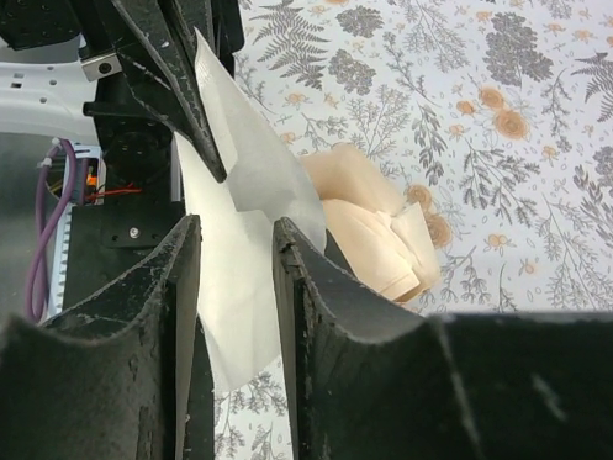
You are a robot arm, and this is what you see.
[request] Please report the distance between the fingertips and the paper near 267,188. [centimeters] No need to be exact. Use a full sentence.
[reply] The paper near 267,188 sits 4 cm from the gripper's fingertips.
